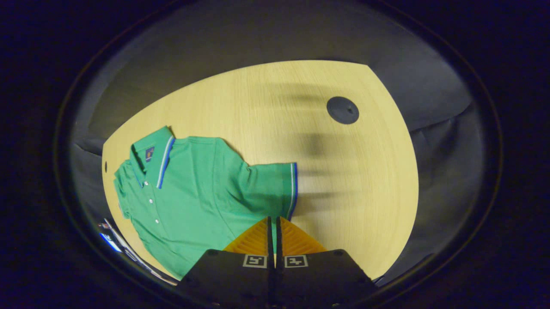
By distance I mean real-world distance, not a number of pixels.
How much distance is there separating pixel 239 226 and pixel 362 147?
0.718ft

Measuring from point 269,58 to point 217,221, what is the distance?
1.094 ft

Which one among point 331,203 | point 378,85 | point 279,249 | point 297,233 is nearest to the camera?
point 279,249

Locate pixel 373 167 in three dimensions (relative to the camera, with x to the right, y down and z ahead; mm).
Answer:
(145, 16, 167)

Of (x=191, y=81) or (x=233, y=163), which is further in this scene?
(x=191, y=81)

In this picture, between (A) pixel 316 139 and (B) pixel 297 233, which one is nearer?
(B) pixel 297 233

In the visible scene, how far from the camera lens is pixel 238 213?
17.1 centimetres

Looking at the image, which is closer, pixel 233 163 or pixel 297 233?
pixel 297 233

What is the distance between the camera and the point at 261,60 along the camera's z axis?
0.657 ft

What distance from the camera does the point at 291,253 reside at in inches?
2.85

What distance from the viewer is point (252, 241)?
90 mm

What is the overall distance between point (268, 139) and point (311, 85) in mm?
133

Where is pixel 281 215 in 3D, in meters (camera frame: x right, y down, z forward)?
(0.007, 0.086, 0.167)

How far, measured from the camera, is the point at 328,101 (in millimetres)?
188

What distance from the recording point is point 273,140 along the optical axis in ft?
0.61

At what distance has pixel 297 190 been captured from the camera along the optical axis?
173mm

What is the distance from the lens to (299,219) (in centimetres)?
16.5

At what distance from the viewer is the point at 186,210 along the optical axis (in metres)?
0.17

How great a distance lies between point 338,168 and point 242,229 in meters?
0.17

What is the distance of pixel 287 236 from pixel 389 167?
19.3 cm

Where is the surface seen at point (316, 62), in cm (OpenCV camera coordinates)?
(8.4, -22.1, 20.5)

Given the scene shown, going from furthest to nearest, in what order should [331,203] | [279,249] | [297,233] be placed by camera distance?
[331,203], [297,233], [279,249]

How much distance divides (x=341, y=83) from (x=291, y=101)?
0.372ft
